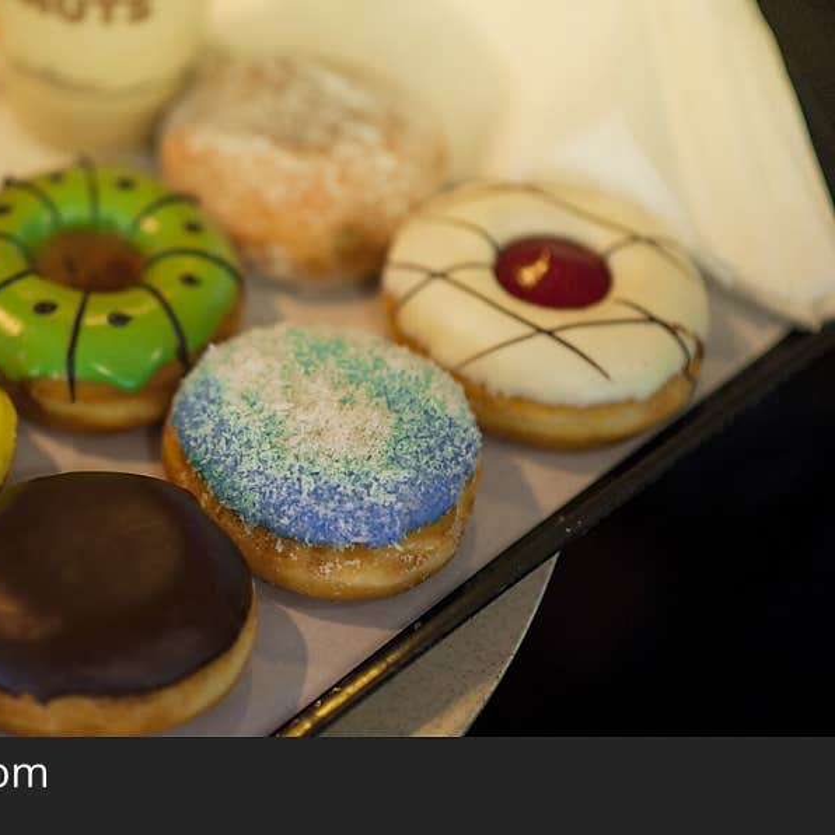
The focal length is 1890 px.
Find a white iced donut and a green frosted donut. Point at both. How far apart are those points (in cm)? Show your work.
White iced donut: pixel (551, 310), depth ≈ 56.1 cm
Green frosted donut: pixel (91, 300), depth ≈ 54.4 cm
Gap in the image plane ≈ 13.5 cm
Depth gap = 56.1 - 54.4 = 1.7 cm
Total distance = √(gap in the image plane² + depth gap²) = √(13.5² + 1.7²) = 13.6 cm
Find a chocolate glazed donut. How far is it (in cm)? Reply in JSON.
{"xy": [86, 604], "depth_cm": 46.3}
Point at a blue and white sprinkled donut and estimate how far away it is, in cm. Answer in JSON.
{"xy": [327, 436], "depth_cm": 50.8}
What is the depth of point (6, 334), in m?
0.538
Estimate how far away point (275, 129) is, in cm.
61.2
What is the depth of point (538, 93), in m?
0.637
